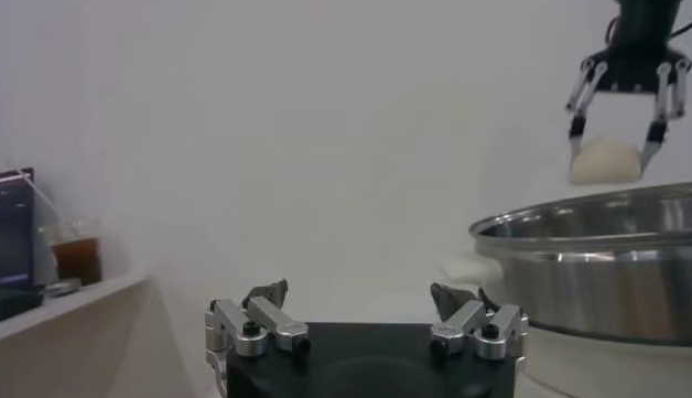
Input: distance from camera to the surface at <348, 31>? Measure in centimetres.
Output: 69.1
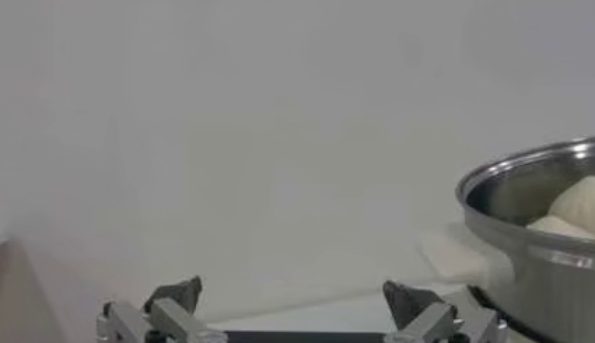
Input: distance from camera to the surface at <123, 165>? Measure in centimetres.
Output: 66.1
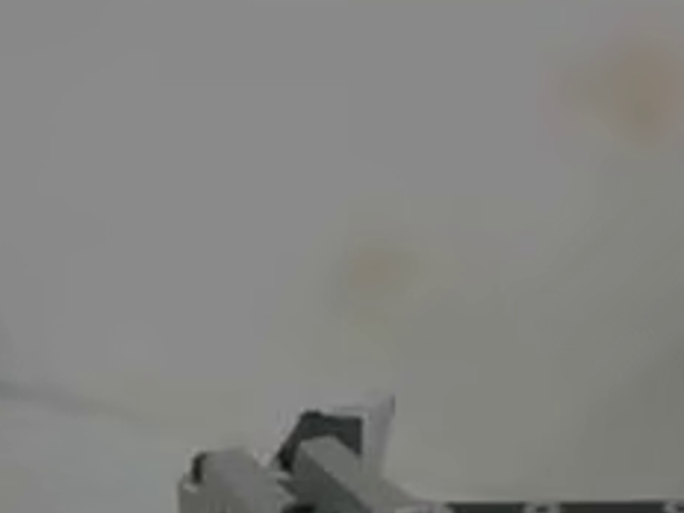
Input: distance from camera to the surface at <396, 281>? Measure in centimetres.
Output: 71.7
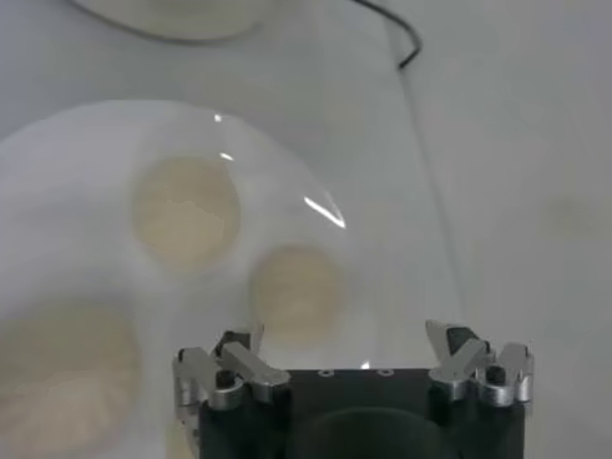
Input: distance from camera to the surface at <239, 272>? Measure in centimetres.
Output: 33.2
